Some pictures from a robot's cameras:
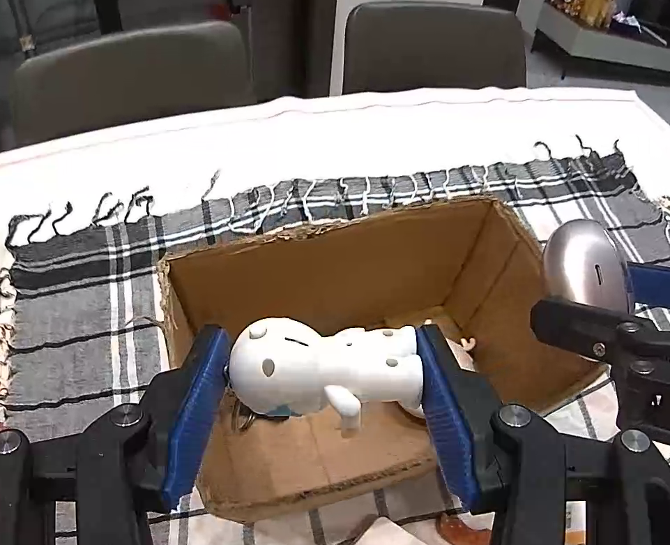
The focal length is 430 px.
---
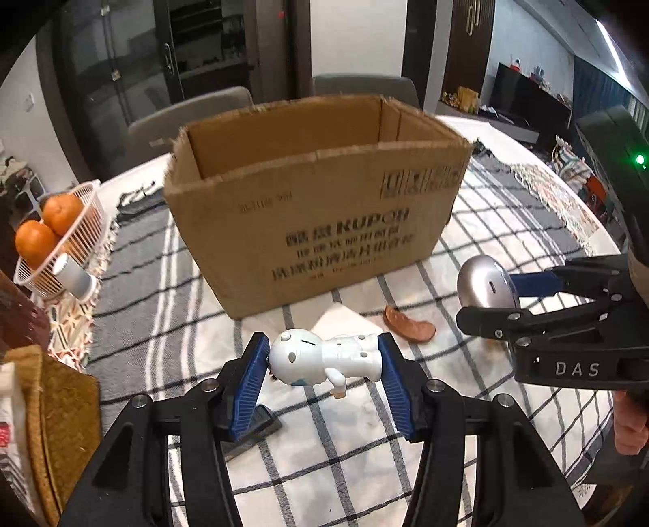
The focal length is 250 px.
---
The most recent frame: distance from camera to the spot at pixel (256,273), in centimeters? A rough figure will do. 19
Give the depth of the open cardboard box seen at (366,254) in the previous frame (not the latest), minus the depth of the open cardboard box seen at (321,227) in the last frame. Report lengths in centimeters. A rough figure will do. 12
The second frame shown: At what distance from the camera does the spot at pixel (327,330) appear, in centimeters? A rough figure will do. 21
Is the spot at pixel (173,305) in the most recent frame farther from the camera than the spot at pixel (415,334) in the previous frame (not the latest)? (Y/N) Y
